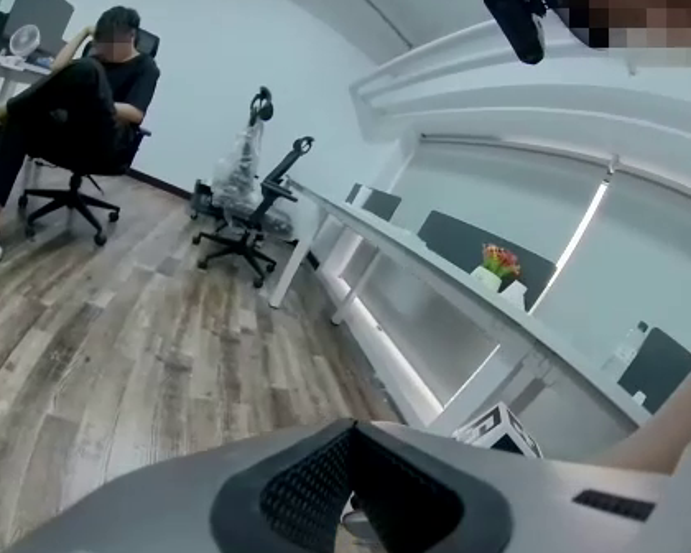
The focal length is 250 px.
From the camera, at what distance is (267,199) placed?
1.448 m

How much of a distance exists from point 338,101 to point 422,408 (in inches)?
126.08

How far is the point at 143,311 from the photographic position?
0.883 m

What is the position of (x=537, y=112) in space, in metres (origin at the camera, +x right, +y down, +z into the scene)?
(1.128, -1.014, 1.136)

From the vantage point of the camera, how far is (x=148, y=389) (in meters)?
0.618

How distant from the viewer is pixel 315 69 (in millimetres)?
2421

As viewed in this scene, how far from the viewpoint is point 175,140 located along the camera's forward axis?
2232 mm

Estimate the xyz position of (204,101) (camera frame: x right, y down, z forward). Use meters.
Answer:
(-1.472, -1.870, 2.176)

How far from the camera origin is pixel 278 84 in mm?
2365

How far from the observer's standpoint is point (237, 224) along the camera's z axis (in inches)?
59.76

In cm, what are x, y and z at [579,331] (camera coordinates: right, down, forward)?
(104.8, 22.4, 84.0)

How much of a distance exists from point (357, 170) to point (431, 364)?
2.299 m

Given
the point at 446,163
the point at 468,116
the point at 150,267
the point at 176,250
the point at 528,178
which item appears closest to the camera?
the point at 150,267

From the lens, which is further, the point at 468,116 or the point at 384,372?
the point at 468,116

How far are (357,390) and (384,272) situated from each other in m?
1.168

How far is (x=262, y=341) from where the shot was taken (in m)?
1.172

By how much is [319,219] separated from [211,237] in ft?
3.013

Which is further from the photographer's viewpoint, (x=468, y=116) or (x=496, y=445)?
(x=468, y=116)

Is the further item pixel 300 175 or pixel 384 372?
pixel 300 175

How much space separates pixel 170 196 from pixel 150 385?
2489mm

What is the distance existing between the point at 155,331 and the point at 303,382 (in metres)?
0.664

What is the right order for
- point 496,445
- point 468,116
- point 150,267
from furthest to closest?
point 468,116 → point 150,267 → point 496,445

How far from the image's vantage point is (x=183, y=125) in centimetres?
220.2
